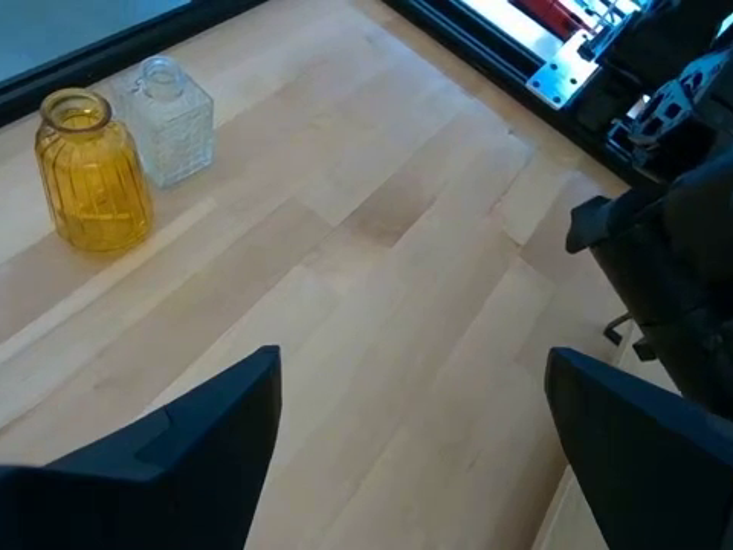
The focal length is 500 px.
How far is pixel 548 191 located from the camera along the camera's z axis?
53.5cm

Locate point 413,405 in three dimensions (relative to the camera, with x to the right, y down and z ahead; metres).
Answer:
(0.035, 0.099, 0.372)

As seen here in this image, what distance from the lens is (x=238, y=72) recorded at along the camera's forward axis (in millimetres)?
488

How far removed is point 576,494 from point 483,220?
257mm

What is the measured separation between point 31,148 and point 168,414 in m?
0.406

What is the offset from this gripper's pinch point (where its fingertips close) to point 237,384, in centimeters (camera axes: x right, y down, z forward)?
(-3.2, -0.2, -2.5)

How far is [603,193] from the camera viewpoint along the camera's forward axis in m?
0.563

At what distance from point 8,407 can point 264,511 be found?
0.168 metres

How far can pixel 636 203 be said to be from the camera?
24.6cm

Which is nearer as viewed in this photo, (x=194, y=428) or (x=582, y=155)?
(x=194, y=428)

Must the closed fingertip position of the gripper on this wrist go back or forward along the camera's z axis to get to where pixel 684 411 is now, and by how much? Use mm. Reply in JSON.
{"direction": "back", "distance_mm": 35}

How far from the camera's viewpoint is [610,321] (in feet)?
1.546

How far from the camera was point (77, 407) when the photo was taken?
0.307 metres

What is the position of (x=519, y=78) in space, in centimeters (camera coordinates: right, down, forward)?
(18.5, -23.7, 59.5)

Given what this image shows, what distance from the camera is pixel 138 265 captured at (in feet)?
1.191

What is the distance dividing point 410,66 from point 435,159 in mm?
138

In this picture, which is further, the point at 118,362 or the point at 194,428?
the point at 118,362

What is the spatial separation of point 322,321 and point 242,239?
9.4cm

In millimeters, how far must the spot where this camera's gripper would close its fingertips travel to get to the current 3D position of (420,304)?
310

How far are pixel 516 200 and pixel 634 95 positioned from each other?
0.603 feet

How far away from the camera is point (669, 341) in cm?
23.9

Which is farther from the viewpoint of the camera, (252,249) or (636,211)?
(252,249)

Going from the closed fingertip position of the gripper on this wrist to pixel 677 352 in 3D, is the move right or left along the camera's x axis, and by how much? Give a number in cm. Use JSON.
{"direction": "right", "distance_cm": 14.1}

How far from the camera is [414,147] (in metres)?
0.508

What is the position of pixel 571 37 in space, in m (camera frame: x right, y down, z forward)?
(0.280, -0.325, 0.673)

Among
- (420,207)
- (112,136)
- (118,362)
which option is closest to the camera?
(112,136)

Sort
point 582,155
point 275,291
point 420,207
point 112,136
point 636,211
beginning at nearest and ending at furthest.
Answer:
point 636,211
point 112,136
point 275,291
point 420,207
point 582,155
